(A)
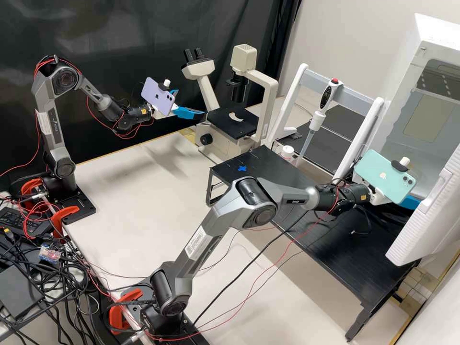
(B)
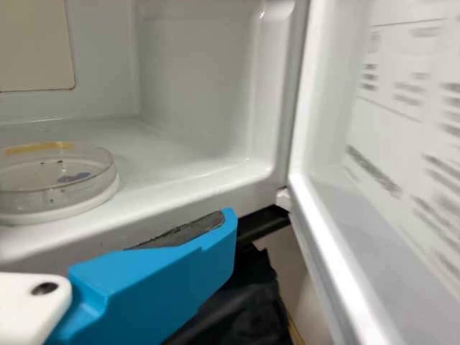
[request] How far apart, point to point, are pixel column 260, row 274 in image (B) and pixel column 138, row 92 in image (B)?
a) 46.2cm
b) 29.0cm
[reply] b) 29.0cm
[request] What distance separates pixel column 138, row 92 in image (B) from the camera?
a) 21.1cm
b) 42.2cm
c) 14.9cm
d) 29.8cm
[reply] b) 42.2cm
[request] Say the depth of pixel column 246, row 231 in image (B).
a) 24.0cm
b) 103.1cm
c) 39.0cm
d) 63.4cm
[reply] a) 24.0cm
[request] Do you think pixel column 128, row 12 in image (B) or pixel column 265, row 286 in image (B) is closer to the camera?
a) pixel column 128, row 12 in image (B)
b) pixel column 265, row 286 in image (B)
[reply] b) pixel column 265, row 286 in image (B)
